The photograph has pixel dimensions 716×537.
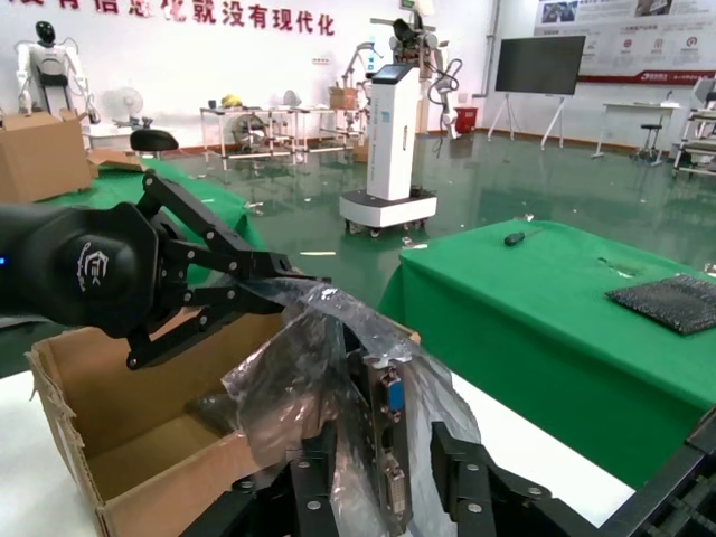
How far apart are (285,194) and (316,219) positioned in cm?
85.4

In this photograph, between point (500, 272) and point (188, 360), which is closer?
point (188, 360)

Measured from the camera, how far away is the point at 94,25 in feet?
15.516

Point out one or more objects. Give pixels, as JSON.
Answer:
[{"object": "graphics card", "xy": [386, 431]}]

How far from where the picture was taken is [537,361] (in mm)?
865

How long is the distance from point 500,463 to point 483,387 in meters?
0.499

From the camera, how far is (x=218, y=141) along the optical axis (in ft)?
18.951

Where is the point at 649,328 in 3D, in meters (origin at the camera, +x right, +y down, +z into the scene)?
(0.550, 0.108, 0.826)

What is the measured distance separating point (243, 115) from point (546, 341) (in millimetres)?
5620

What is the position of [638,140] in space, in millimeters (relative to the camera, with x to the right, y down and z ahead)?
(3885, -1833, 6067)

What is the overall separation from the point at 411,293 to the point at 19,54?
202.29 inches

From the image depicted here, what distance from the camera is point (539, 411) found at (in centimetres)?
88.2

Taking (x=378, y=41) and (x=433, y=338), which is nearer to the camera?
(x=433, y=338)

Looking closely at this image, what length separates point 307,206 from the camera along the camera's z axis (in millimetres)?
4007

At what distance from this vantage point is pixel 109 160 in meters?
1.863

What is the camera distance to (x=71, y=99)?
452.9 cm

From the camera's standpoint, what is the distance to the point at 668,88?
5707mm
